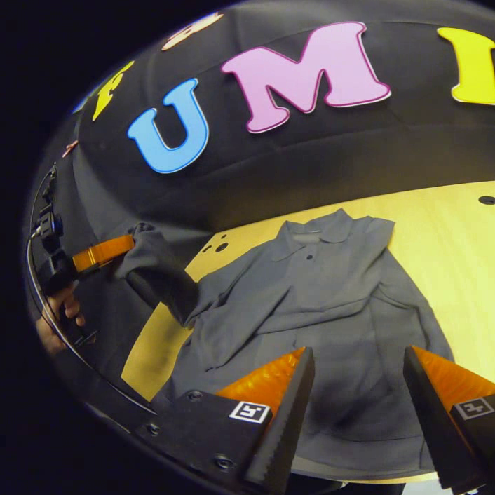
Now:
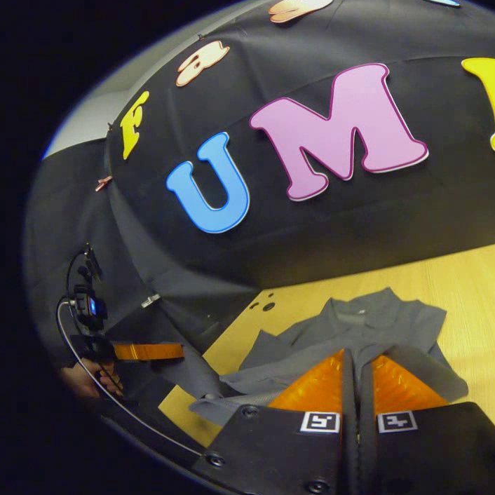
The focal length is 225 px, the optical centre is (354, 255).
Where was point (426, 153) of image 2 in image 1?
[388, 94]
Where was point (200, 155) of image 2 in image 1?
[166, 101]
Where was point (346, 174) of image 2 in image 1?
[308, 108]
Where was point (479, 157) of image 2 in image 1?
[440, 103]
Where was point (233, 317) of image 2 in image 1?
[186, 263]
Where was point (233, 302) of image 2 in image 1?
[186, 247]
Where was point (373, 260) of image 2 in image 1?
[327, 195]
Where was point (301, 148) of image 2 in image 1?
[267, 86]
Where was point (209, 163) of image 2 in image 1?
[173, 106]
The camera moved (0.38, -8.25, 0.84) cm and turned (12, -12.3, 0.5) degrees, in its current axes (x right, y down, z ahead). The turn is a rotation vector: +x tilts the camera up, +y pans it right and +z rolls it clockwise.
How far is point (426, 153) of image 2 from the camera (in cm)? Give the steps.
In image 1: (388, 94)
Lens distortion: too large to triangulate
Estimated depth ≈ 44.5 cm
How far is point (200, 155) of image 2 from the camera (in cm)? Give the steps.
In image 1: (166, 101)
Lens distortion: too large to triangulate
Estimated depth ≈ 47.8 cm
